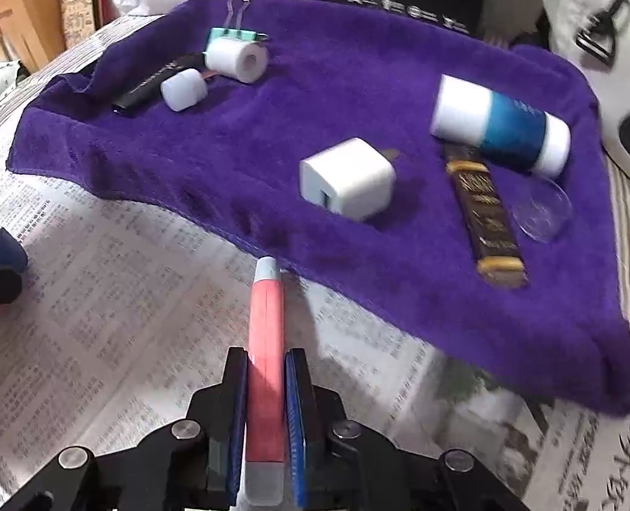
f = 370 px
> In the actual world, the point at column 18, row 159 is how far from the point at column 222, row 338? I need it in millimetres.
approx 204 millimeters
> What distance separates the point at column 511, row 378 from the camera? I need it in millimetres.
It's roughly 116 millimeters from the lens.
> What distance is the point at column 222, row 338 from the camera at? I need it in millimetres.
Somewhere near 133 millimeters.
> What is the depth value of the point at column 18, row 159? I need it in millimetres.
Close to 185 millimeters.
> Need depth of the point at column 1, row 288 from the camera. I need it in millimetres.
The depth is 116 millimeters.
